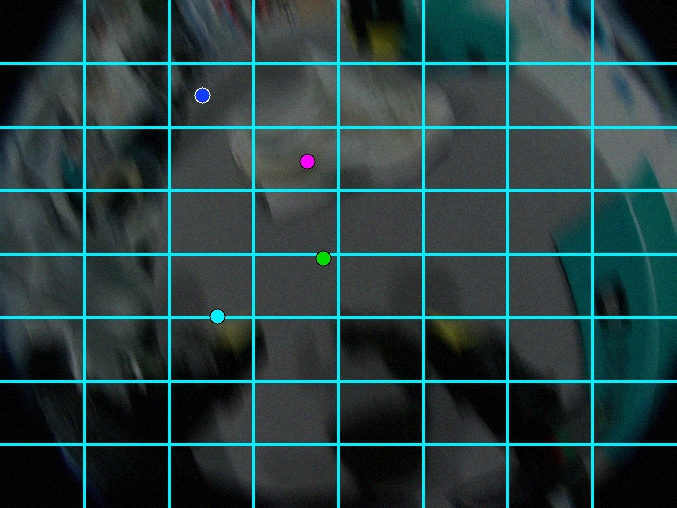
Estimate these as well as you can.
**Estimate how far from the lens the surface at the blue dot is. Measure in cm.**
50.1 cm

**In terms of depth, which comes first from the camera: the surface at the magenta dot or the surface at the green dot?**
the surface at the magenta dot

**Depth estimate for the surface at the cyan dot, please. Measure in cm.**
25.0 cm

